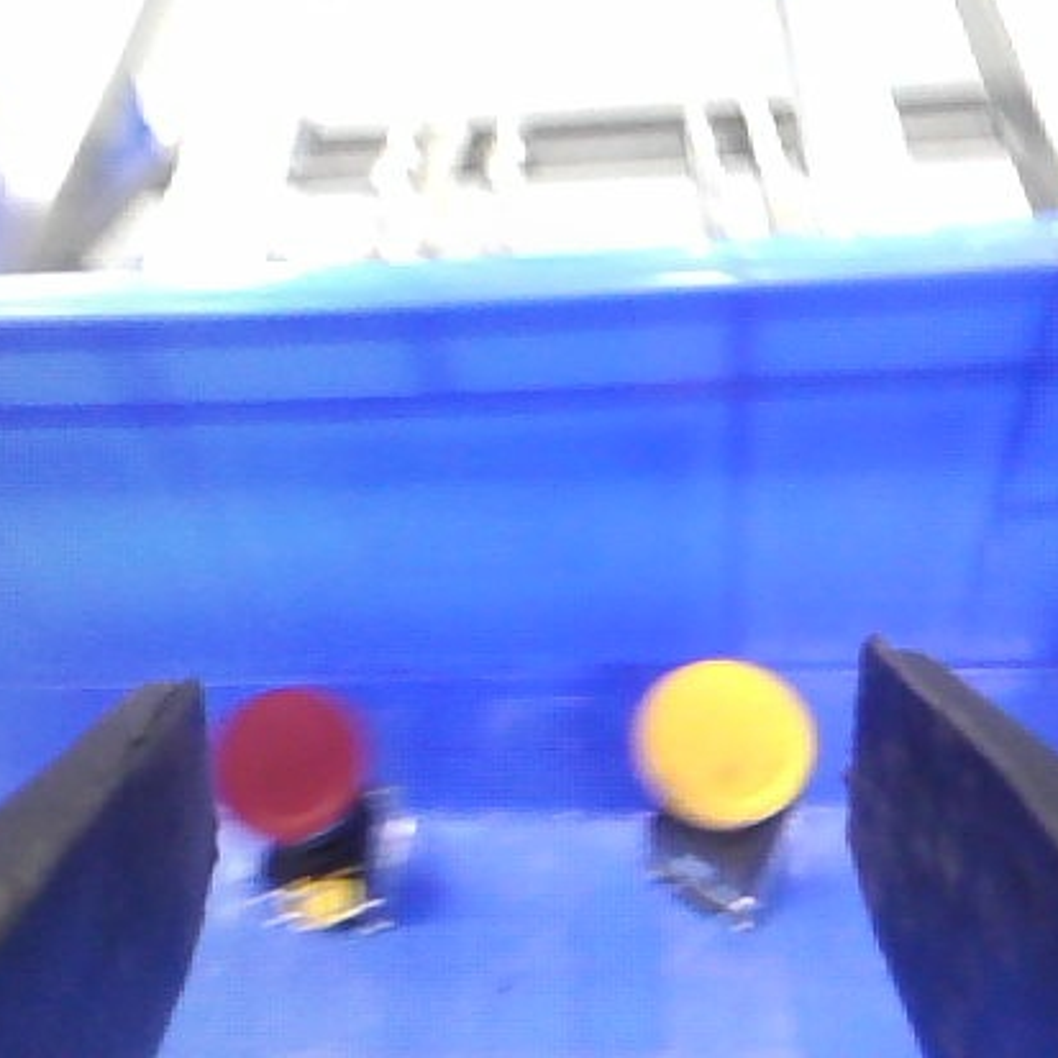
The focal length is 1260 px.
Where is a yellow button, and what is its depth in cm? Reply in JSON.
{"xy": [726, 739], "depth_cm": 28.8}
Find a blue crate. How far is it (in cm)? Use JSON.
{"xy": [470, 495], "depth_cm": 32.2}
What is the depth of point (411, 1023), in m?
0.334
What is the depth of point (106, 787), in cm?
9.1
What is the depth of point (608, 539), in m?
0.332
